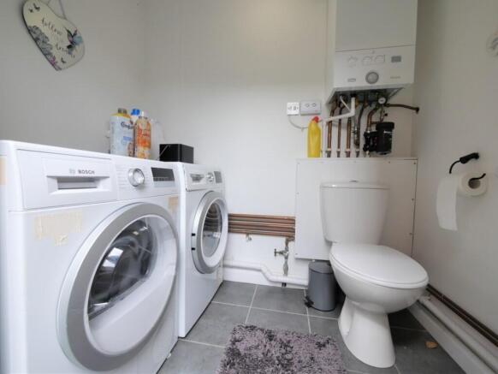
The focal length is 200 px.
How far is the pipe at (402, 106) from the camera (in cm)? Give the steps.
Edges: (385, 104), (419, 110)
Actual size ≈ 20.6 cm
Size in the image = √((419 − 385)² + (110 − 104)²) = 35 px
Depth = focal length × actual size / size in the image = 200 × 20.6 / 35 = 117.7 cm
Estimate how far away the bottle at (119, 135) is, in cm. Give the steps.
Edges: (121, 108), (121, 155)
Actual size ≈ 24.2 cm
Size in the image = 155 − 108 = 47 px
Depth = focal length × actual size / size in the image = 200 × 24.2 / 47 = 103.0 cm
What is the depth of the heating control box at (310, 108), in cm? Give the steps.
Edges: (299, 108), (321, 108)
Actual size ≈ 15.0 cm
Size in the image = 321 − 299 = 22 px
Depth = focal length × actual size / size in the image = 200 × 15.0 / 22 = 136.4 cm
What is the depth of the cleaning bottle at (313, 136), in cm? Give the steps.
Edges: (314, 116), (313, 157)
Actual size ≈ 27.8 cm
Size in the image = √((314 − 313)² + (157 − 116)²) = 41 px
Depth = focal length × actual size / size in the image = 200 × 27.8 / 41 = 135.6 cm
